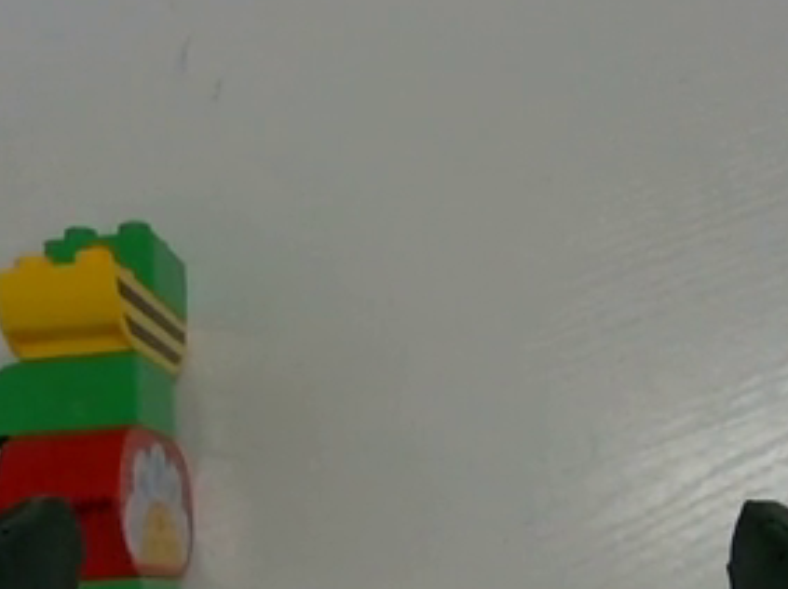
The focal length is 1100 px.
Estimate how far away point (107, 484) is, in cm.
25.8
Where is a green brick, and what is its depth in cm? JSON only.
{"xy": [113, 386], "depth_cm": 27.6}
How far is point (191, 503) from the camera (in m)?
0.316
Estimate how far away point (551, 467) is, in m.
0.313
